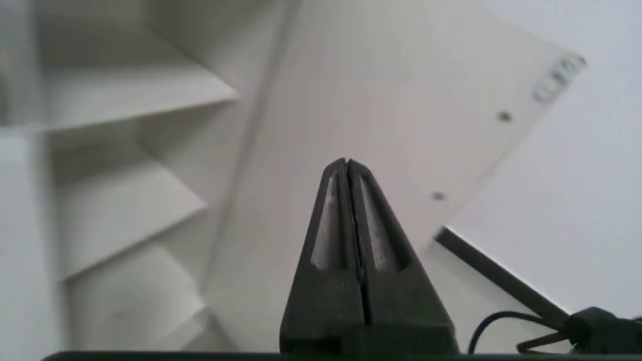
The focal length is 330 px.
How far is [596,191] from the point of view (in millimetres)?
753
